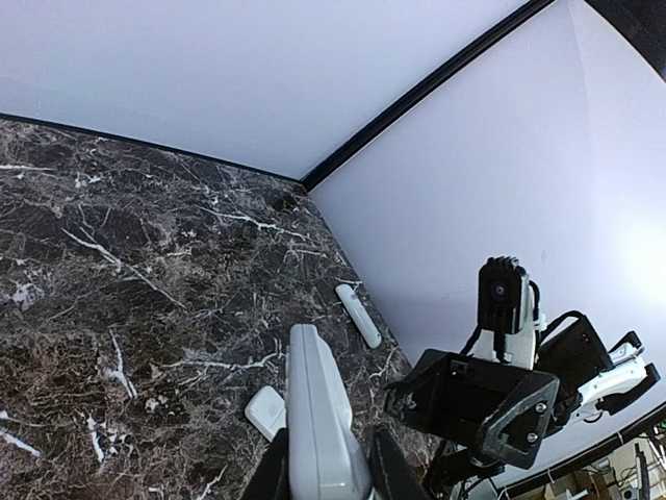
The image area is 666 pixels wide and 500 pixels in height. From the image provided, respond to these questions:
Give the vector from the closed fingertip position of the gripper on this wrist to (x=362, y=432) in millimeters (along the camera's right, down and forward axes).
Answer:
(58, 228, 415)

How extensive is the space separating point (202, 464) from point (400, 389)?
22.2 cm

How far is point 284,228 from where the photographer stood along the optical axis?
0.70 meters

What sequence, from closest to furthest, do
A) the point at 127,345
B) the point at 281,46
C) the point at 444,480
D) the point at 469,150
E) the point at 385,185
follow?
the point at 127,345
the point at 281,46
the point at 444,480
the point at 469,150
the point at 385,185

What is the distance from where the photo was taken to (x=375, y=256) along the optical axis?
91.4cm

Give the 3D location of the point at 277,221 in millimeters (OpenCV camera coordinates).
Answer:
(-92, -59, 699)

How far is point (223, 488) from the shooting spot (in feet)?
0.95

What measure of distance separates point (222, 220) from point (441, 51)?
651 mm

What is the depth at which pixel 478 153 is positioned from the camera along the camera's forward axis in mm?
781

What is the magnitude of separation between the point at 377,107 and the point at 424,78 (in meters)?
0.15

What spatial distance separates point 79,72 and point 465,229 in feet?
2.67

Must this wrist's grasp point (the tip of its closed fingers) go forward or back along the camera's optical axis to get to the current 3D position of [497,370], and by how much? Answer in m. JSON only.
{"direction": "forward", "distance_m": 0.132}

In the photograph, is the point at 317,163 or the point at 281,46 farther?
the point at 317,163

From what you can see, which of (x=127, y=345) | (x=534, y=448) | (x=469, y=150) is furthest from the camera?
(x=469, y=150)

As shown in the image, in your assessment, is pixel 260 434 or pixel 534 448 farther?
pixel 260 434

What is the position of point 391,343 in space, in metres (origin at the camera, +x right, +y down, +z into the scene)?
(0.153, 0.206, 0.779)

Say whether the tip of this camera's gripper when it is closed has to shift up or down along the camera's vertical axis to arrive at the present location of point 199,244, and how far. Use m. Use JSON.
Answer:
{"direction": "up", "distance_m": 0.064}

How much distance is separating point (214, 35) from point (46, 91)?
249 millimetres

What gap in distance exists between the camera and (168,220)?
1.502 feet

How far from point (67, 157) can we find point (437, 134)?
0.79 m

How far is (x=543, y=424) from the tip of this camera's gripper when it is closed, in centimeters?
17.1

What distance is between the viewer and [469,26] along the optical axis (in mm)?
691

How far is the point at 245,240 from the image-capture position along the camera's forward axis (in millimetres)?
577

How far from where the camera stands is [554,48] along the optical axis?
0.67 m

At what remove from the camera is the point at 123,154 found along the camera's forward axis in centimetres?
45.0

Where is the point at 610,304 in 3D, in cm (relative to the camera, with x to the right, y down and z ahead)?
(64.8, 12.0, 62.3)

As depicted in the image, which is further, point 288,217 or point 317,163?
point 317,163
